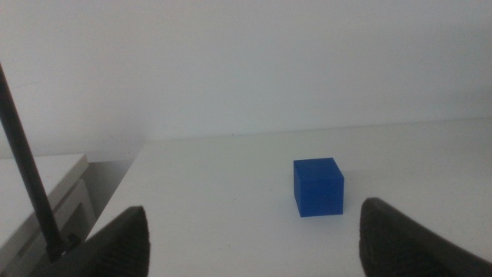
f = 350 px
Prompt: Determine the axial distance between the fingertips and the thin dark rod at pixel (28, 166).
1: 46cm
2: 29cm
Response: 2

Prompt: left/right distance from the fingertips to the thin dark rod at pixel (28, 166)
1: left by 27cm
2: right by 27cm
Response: 1

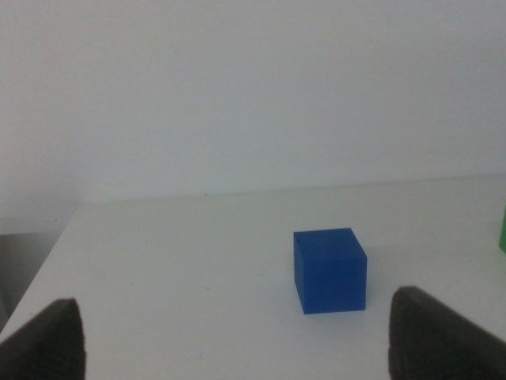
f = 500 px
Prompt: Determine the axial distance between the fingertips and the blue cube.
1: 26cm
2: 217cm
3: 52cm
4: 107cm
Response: 1

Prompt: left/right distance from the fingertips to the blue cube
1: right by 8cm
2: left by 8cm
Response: 1

